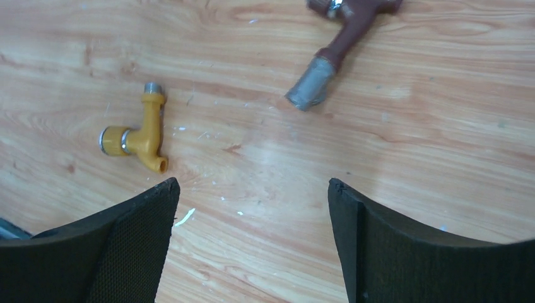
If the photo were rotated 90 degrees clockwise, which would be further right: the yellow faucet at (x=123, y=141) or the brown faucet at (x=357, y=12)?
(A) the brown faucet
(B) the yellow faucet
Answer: A
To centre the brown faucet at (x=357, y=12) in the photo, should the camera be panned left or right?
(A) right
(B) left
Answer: A
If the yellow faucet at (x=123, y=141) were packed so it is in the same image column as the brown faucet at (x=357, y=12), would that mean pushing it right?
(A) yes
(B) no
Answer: A
